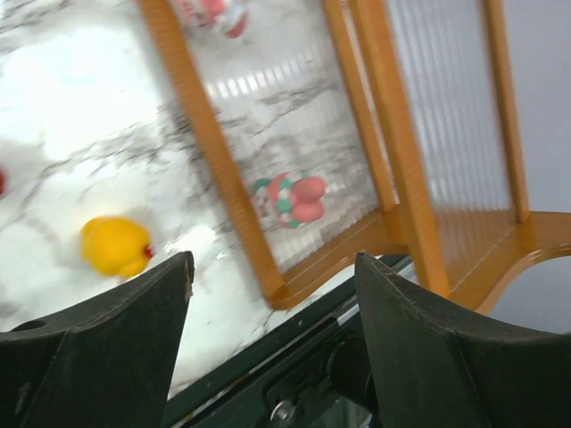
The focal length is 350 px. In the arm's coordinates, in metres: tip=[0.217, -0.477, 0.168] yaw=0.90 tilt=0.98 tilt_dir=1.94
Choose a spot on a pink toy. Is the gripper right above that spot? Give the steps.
Pink toy: pixel (225, 15)
Going straight down, the gripper lands at: (162, 232)
Error right in the image ~ 0.020 m
Error up in the image ~ 0.140 m
Image right, in the arm's axes = (cos(yaw), sin(yaw)) = (cos(0.90), sin(0.90)) = (0.622, 0.783)
Image up, in the arm's axes = (-sin(yaw), cos(yaw)) = (-0.783, 0.622)
Move = error right * image right + error up * image up = 0.020 * (0.622, 0.783) + 0.140 * (-0.783, 0.622) = (-0.097, 0.103) m
New position = tip + move = (0.217, -0.477) + (-0.097, 0.103) = (0.120, -0.374) m
Length of the move = sqrt((-0.097)**2 + 0.103**2) = 0.141 m
Lined up (within 0.02 m)? 0.141 >= 0.02, so no
